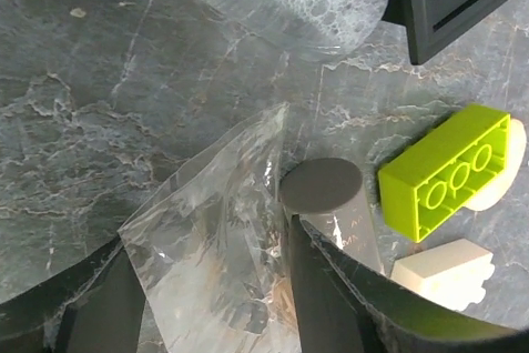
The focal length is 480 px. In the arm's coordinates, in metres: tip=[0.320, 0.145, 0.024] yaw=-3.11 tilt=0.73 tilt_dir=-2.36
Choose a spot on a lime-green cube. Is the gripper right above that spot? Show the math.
Lime-green cube: pixel (448, 165)
Spot straight below the gripper: (194, 212)
Offset right in the picture ≈ 0.115 m
Offset up in the picture ≈ -0.004 m
Picture right, in the arm's axes = (cos(yaw), sin(yaw)) = (cos(-3.11), sin(-3.11)) = (-1.000, -0.032)
Picture up, in the arm's axes = (-sin(yaw), cos(yaw)) = (0.032, -1.000)
Move = offset right · picture right + offset up · picture up = 0.115 · (-1.000, -0.032) + (-0.004) · (0.032, -1.000) = (-0.115, 0.000) m
Target = tip + move = (0.320, 0.145) + (-0.115, 0.000) = (0.205, 0.145) m
Distance to move = √((-0.115)² + 0.000²) = 0.115 m
Lined up (within 0.02 m)? 0.115 ≥ 0.02, so no
